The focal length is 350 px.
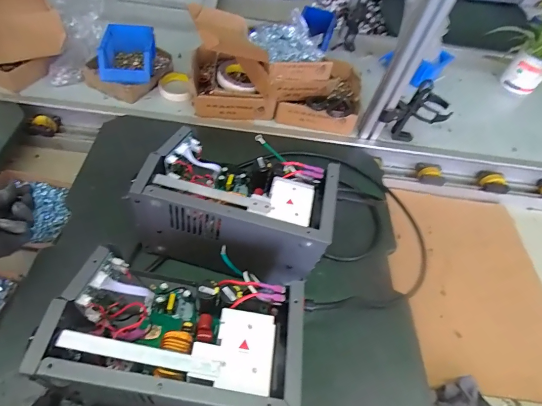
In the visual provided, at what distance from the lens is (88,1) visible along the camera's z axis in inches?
32.18

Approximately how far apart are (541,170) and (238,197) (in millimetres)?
786

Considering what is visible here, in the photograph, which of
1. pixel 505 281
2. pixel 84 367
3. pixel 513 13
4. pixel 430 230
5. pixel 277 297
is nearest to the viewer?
pixel 84 367

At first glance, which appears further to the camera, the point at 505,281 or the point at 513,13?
the point at 513,13

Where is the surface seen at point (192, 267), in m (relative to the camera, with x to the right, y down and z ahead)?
(-0.125, 0.103, 0.539)

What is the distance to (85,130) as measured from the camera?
74.1 centimetres

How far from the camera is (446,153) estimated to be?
0.850 meters

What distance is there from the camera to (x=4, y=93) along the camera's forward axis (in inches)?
27.49

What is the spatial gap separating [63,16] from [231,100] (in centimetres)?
46.9

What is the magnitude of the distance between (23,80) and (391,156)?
850 mm

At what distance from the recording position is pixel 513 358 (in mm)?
636

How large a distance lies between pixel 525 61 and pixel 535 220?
0.456m

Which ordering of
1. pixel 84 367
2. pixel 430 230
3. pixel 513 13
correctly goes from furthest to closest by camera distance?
pixel 513 13 → pixel 430 230 → pixel 84 367

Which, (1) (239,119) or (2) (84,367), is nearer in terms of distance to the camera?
(2) (84,367)

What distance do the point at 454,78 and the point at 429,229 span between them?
587mm

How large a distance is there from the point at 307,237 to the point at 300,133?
1.364 ft

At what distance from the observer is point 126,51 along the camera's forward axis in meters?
0.806

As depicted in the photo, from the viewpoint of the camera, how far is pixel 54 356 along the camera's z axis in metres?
0.306

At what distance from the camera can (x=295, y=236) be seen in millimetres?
434

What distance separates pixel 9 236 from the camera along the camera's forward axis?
0.456 metres

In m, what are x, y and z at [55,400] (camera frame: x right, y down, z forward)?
(-0.262, 0.240, 0.399)

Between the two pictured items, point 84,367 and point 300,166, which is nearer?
point 84,367

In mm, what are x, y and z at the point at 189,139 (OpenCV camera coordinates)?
(-122, -95, 504)
